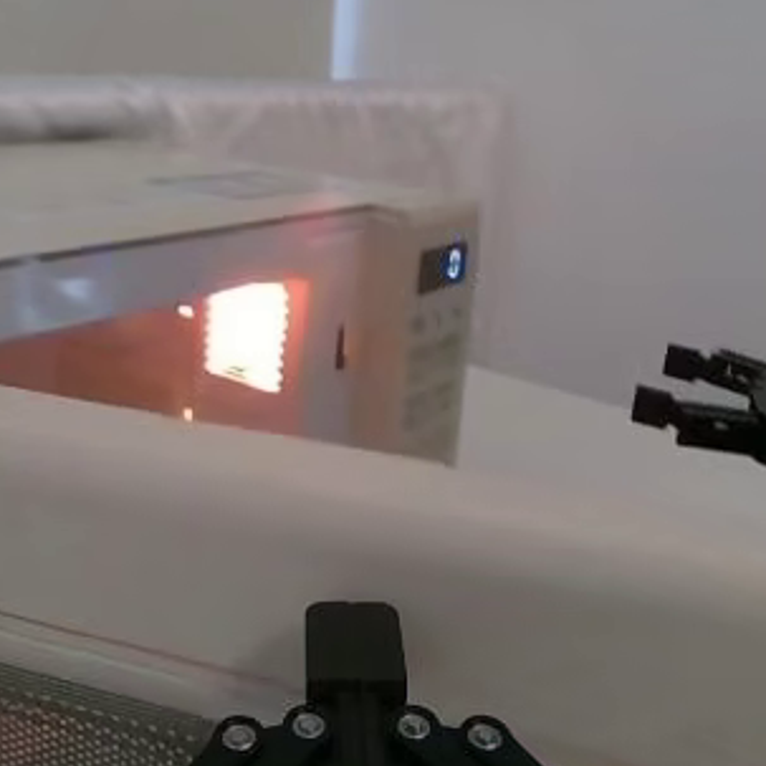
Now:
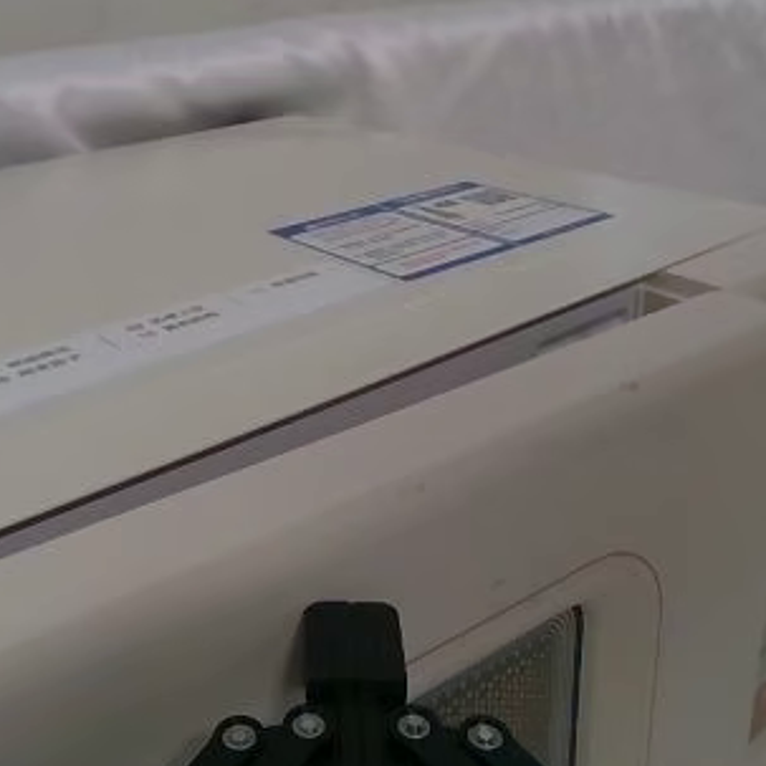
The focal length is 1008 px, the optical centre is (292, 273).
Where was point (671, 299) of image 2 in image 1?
[379, 217]
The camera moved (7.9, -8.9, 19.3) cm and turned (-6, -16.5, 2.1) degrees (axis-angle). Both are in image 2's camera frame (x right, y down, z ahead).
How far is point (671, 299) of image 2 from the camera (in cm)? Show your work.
Same point in image 1: (379, 217)
Lens distortion: small
Without the rotation = (379, 217) rotated by (6, 16.5, -2.1) degrees = (687, 93)
Disparity in y = 93 − 299 = -206 px
Pixels from centre = 93 − 273 = -180 px
Depth = (focal length × move down − pixels from centre × move ahead) ÷ disparity = (1008 × (-8.9) − (-180) × 19.3) ÷ (-206) = (-8971.2 − (-3474)) ÷ (-206) = -5497.2 ÷ (-206) = 26.7 cm
